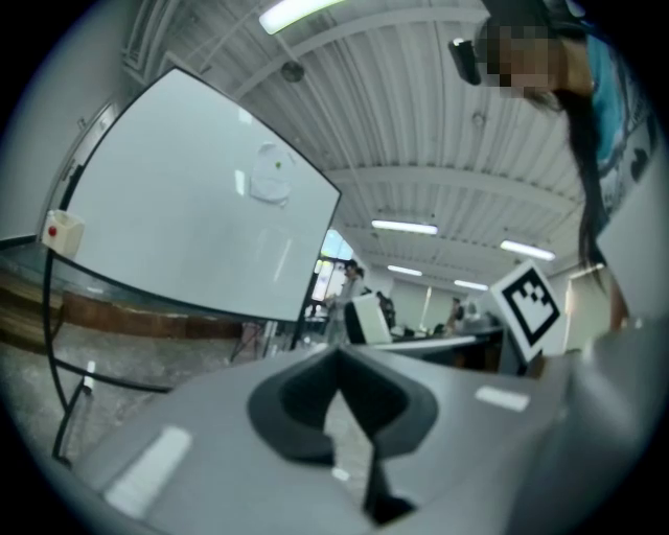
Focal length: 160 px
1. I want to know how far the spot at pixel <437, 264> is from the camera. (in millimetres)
I'd estimate 4222 millimetres.
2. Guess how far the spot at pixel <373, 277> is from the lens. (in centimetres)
I'd say 451.9 centimetres.
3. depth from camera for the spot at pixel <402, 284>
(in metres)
4.590 metres.
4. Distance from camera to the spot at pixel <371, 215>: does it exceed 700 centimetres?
no
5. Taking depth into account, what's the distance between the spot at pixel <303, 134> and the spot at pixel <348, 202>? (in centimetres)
Close to 167.7 centimetres.
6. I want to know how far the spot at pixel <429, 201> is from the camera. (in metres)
Around 2.366 metres.
